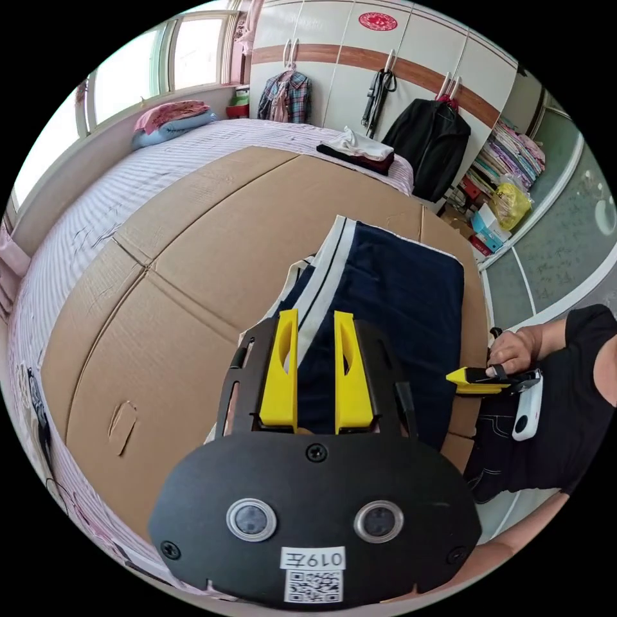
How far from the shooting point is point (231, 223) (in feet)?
1.239

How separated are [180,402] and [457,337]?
520mm

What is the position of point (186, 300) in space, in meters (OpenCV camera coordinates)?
(-0.229, -0.022, 0.284)

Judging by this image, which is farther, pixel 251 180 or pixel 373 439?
pixel 251 180

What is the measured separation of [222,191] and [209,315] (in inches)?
16.19

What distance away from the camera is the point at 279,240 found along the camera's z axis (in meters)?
0.370

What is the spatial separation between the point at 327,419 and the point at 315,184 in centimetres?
62.3

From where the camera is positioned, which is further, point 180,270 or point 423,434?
point 180,270

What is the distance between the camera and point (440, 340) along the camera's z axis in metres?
0.287

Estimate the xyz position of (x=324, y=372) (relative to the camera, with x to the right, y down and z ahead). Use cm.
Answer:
(2.0, 8.4, 24.4)

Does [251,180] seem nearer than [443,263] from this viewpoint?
No

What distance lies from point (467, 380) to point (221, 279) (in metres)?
0.487

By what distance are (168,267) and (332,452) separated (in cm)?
42.7

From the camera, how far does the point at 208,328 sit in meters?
0.271

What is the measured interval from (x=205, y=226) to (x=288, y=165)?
42.8 cm

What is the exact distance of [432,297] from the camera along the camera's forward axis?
0.331m

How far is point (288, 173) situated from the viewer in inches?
20.40

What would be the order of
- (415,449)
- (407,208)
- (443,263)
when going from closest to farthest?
(415,449)
(443,263)
(407,208)

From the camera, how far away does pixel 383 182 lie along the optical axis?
59.5 cm

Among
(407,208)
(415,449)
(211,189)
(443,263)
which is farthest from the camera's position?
(407,208)

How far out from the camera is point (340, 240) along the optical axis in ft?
1.207

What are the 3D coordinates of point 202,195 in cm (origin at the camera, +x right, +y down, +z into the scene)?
(-32.5, -34.9, 41.7)

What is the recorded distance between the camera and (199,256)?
0.327m
